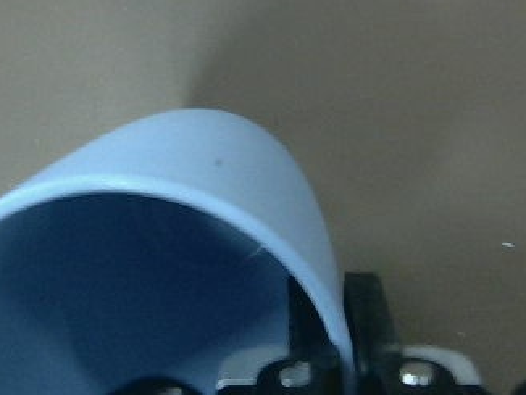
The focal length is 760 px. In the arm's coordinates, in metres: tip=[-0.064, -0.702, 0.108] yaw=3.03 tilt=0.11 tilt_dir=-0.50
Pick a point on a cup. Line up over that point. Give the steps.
Cup: pixel (142, 258)
Going straight down, the gripper lands at: (352, 198)
Gap right in the picture ≈ -0.063 m
Gap up in the picture ≈ -0.010 m
Picture right, in the arm's axes = (cos(yaw), sin(yaw)) = (cos(3.03), sin(3.03)) = (-0.994, 0.111)
Picture up, in the arm's axes = (-sin(yaw), cos(yaw)) = (-0.111, -0.994)
Move = gap right × picture right + gap up × picture up = -0.063 × (-0.994, 0.111) + (-0.010) × (-0.111, -0.994) = (0.064, 0.003) m
Goal = tip + move = (-0.064, -0.702) + (0.064, 0.003) = (0.000, -0.699) m
Length of the move = √(0.064² + 0.003²) = 0.064 m
Lined up before moving (within 0.02 m)? 0.064 ≥ 0.02, so no
